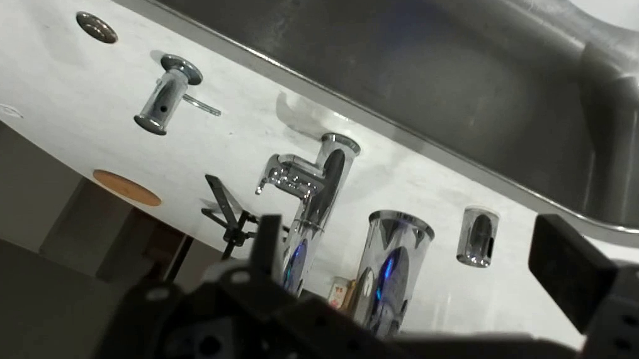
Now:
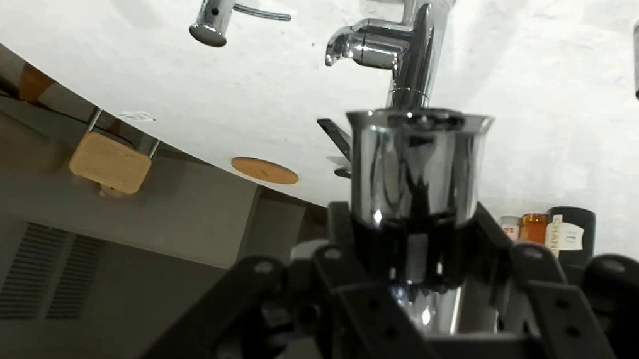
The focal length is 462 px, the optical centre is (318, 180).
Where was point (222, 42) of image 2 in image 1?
[161, 133]
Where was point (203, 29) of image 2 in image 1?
[147, 122]
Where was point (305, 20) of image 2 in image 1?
[233, 119]
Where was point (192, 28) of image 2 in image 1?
[137, 117]
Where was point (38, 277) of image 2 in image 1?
out of view
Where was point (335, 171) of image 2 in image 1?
[202, 209]
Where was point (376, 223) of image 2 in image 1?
moved
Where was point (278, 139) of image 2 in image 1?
[157, 174]
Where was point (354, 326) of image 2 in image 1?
on the gripper
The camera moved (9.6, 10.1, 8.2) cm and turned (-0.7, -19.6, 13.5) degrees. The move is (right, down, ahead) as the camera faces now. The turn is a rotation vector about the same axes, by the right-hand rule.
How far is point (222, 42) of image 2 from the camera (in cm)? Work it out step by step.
In image 1: (161, 133)
Lens distortion: small
Without the rotation = (161, 133) rotated by (0.7, 19.6, -13.5) degrees = (316, 148)
Disparity in y = 148 - 42 = 106 px
Pixels from centre = 148 - 180 = -32 px
Depth = (focal length * move down - pixels from centre * move ahead) / disparity = (462 * 10.1 - (-32) * 8.2) / 106 = (4666.2 - (-262.4)) / 106 = 4928.6 / 106 = 46.5 cm
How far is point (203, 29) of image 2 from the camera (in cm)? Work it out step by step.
In image 1: (147, 122)
Lens distortion: small
Without the rotation = (147, 122) rotated by (0.7, 19.6, -13.5) degrees = (302, 141)
Disparity in y = 141 - 29 = 112 px
Pixels from centre = 141 - 180 = -39 px
Depth = (focal length * move down - pixels from centre * move ahead) / disparity = (462 * 10.1 - (-39) * 8.2) / 112 = (4666.2 - (-319.8)) / 112 = 4986 / 112 = 44.5 cm
